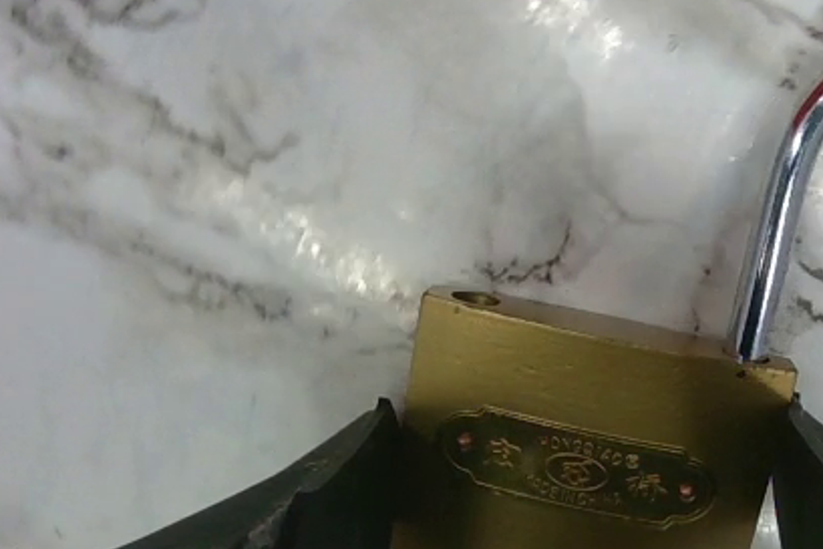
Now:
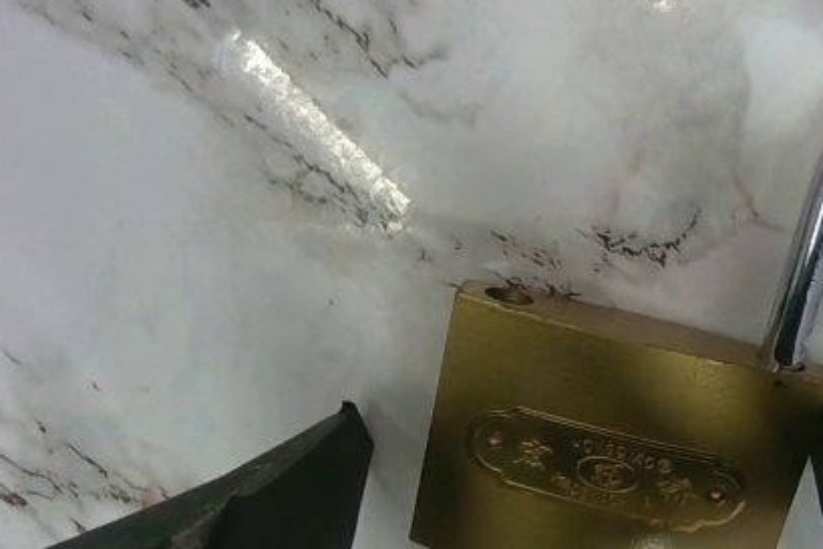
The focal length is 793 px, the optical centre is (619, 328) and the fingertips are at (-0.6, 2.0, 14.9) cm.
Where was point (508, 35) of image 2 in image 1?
[347, 108]
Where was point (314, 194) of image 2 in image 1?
[212, 300]
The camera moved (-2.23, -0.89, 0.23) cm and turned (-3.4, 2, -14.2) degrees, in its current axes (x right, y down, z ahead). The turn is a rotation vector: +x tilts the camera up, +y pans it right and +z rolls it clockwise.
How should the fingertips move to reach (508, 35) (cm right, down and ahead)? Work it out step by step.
Same point in image 1: (347, 108)
Lens distortion: small
With the camera's turn undone = (347, 108) rotated by (3.4, -2, 14.2) degrees = (380, -12)
Shift in x = 380 - 508 = -128 px
Pixels from centre = 380 - 619 = -239 px
Depth = (focal length * move right - pixels from centre * move ahead) / shift = (793 * (-2.23) - (-239) * 0.23) / (-128) = (-1768.39 - (-54.97)) / (-128) = -1713.42 / (-128) = 13.4 cm
Right of the camera = (x - centre x) * depth / focal length = (508 - 619) * 13.4 / 793 = -1.9 cm
Down from the camera = (y - centre y) * depth / focal length = (35 - 328) * 13.4 / 793 = -5.0 cm
From the fingertips = (right, down, depth) - fingertips = (-1.9, -5.0, 13.4) - (-0.6, 2.0, 14.9) = (-1.3, -7.0, -1.5) cm
Is that point where the fingertips would close? no
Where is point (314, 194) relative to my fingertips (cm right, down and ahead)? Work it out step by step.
Same point in image 1: (212, 300)
Lens distortion: small
With the camera's turn undone = (212, 300) rotated by (3.4, -2, 14.2) degrees = (199, 147)
Shift in x = 199 - 314 = -115 px
Pixels from centre = 199 - 619 = -420 px
Depth = (focal length * move right - pixels from centre * move ahead) / shift = (793 * (-2.23) - (-420) * 0.23) / (-115) = (-1768.39 - (-96.6)) / (-115) = -1671.79 / (-115) = 14.5 cm
Right of the camera = (x - centre x) * depth / focal length = (314 - 619) * 14.5 / 793 = -5.6 cm
Down from the camera = (y - centre y) * depth / focal length = (194 - 328) * 14.5 / 793 = -2.5 cm
From the fingertips = (right, down, depth) - fingertips = (-5.6, -2.5, 14.5) - (-0.6, 2.0, 14.9) = (-5.0, -4.5, -0.4) cm
Is that point where the fingertips would close? no
